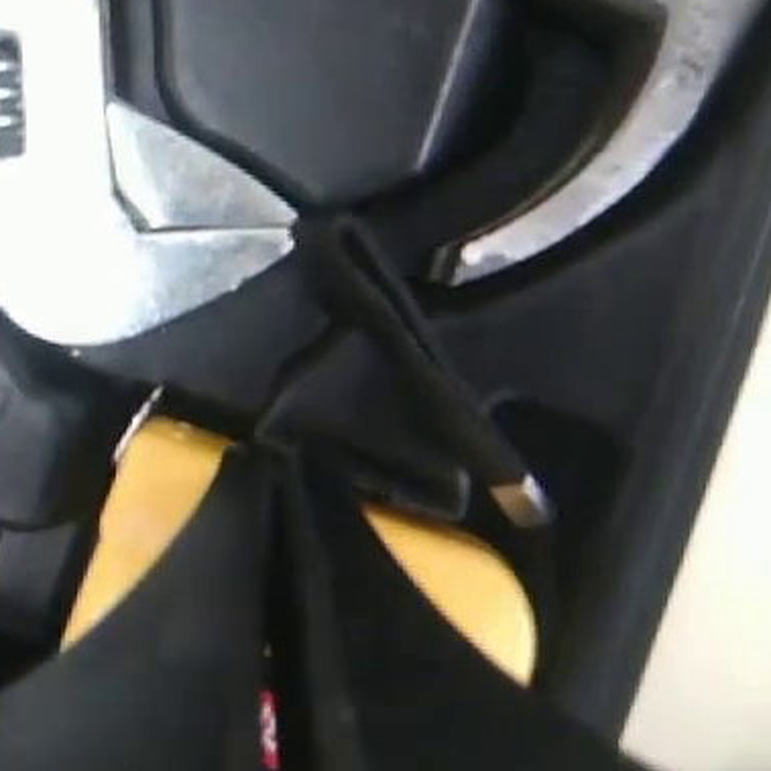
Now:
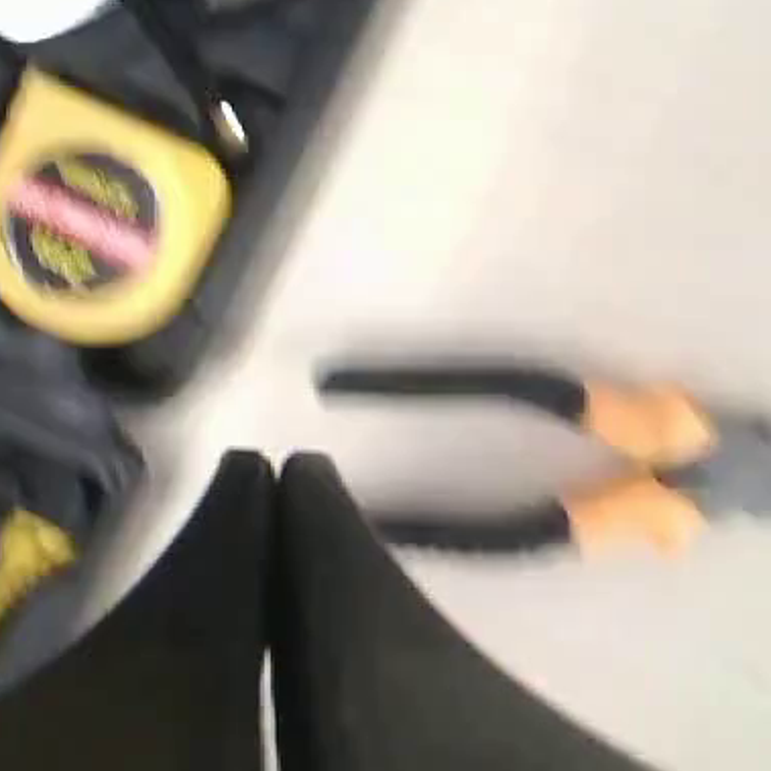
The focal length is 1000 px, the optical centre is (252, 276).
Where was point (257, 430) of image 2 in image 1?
out of view
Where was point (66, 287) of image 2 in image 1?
out of view
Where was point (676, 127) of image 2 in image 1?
out of view
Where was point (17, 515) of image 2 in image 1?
out of view
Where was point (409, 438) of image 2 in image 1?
out of view
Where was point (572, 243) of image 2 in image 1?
out of view
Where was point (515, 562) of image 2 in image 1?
out of view
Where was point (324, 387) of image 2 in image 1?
out of view
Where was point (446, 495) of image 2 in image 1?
out of view
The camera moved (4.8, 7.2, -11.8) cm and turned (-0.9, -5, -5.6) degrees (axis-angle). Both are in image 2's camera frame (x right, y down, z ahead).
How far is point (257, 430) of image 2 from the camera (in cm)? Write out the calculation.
In image 1: out of view, so can't triangulate
Estimated depth ≈ 26.9 cm
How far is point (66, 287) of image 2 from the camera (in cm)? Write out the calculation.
In image 1: out of view, so can't triangulate
Estimated depth ≈ 24.6 cm
